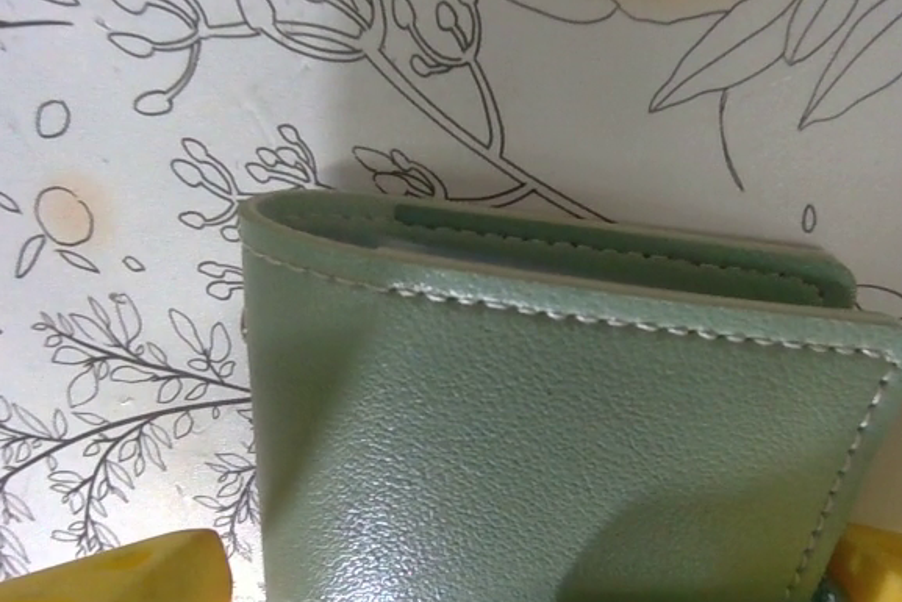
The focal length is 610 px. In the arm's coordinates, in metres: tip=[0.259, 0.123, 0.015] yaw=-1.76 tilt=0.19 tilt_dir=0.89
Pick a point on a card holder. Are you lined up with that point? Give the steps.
Card holder: pixel (563, 466)
Where the gripper would land: (512, 557)
Offset right in the picture ≈ 0.008 m
Offset up in the picture ≈ 0.028 m
Picture right, in the arm's axes = (cos(yaw), sin(yaw)) = (cos(-1.76), sin(-1.76)) = (-0.188, -0.982)
Picture up, in the arm's axes = (-sin(yaw), cos(yaw)) = (0.982, -0.188)
Move = offset right × picture right + offset up × picture up = 0.008 × (-0.188, -0.982) + 0.028 × (0.982, -0.188) = (0.026, -0.013) m
New position = tip + move = (0.259, 0.123) + (0.026, -0.013) = (0.285, 0.110) m
Distance to move = √(0.026² + (-0.013)²) = 0.029 m
Lined up (within 0.02 m)? 0.029 ≥ 0.02, so no
